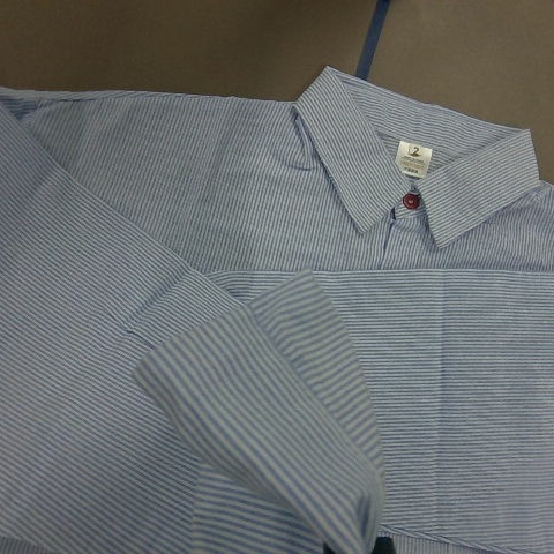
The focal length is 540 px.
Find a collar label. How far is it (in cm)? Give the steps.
Location: (414, 156)
Endpoints: (397, 155), (429, 163)
Span in the image = sqrt((429 - 397)^2 + (163 - 155)^2) = 33 px
Physical span ≈ 2.4 cm
Distance = focal length * physical span / span in the image = 540 * 2.4 / 33 = 39.3 cm
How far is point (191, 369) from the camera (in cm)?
17.6
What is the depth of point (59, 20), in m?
0.376
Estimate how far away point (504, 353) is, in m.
0.388
